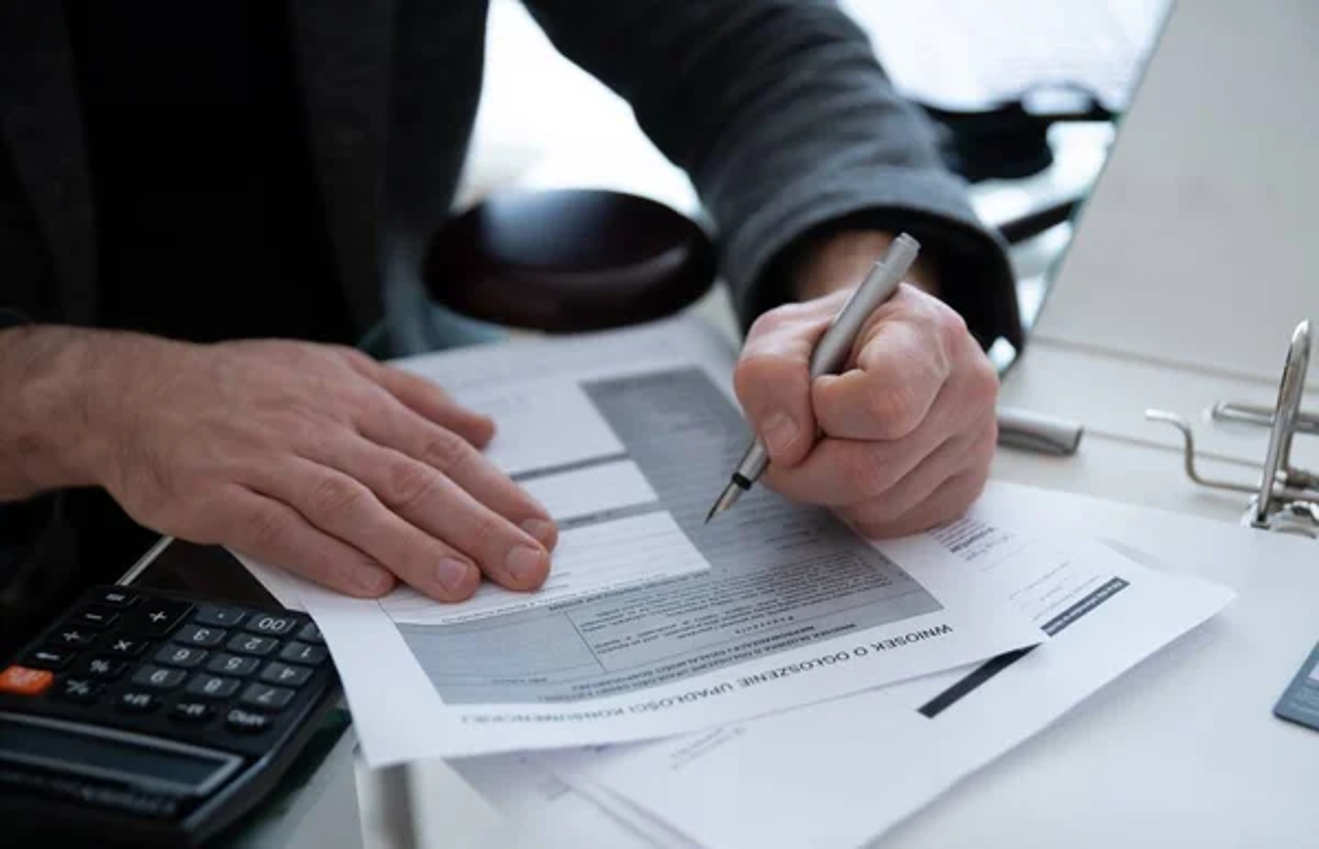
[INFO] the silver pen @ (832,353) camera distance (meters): 0.575
